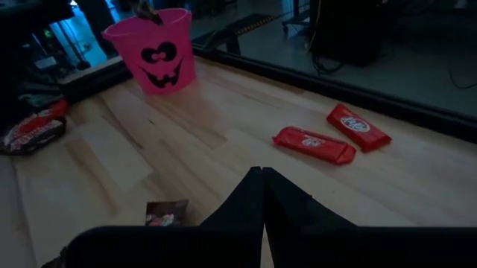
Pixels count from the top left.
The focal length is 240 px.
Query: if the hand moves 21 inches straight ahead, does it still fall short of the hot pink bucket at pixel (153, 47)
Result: no
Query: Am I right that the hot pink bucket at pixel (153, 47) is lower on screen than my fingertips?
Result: no
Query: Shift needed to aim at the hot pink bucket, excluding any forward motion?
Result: 6.1 inches left / 2.1 inches up
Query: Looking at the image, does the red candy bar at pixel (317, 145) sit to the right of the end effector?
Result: yes
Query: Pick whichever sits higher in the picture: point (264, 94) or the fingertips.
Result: point (264, 94)
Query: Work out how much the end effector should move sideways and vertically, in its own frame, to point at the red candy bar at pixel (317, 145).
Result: 3.0 inches right / 2.0 inches down
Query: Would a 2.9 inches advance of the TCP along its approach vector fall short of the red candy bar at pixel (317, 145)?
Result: yes
